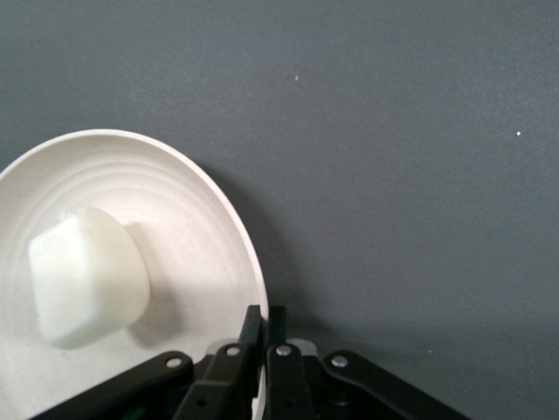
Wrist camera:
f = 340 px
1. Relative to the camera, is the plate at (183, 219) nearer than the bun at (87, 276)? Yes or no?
No
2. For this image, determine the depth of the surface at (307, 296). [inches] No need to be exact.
Approximately 7 inches
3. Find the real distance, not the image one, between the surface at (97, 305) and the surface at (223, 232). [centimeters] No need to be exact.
Approximately 7 centimeters
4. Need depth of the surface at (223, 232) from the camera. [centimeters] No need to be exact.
Approximately 18 centimeters
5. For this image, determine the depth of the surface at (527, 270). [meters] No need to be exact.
Approximately 0.15 meters
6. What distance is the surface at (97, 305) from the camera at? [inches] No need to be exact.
Approximately 6 inches
